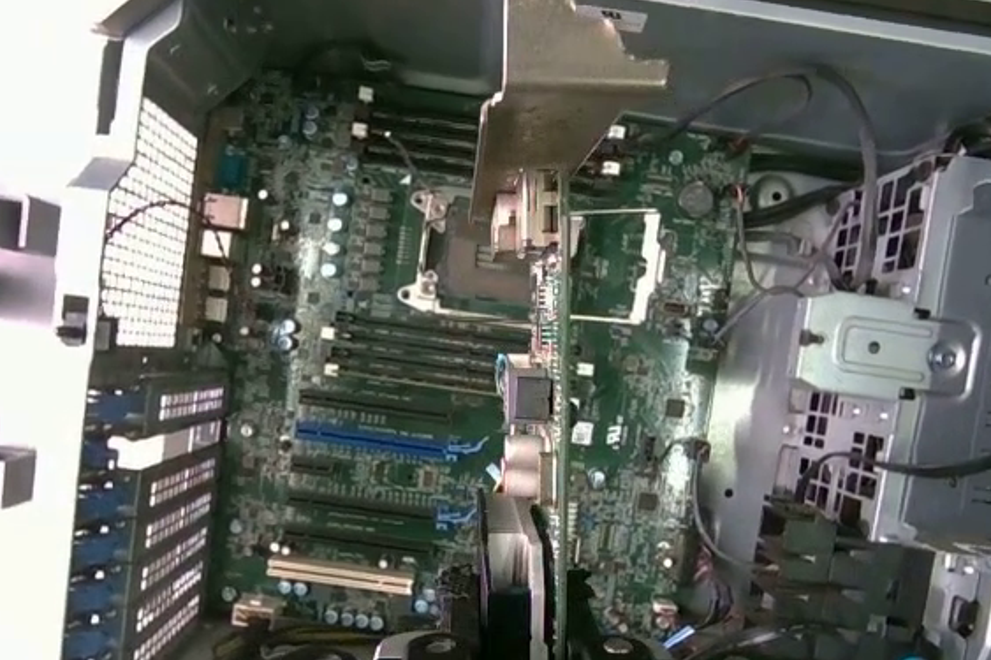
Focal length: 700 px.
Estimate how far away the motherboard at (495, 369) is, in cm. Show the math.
Real size ≈ 29.6 cm
Edges: (209, 339), (710, 393)
Size in pixels = √((710 - 209)² + (393 - 339)²) = 504 px
Depth = focal length · real size / size in pixels = 700 · 29.6 / 504 = 41.1 cm
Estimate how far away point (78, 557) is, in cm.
27.7
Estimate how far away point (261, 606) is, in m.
0.397
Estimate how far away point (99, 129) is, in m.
0.271
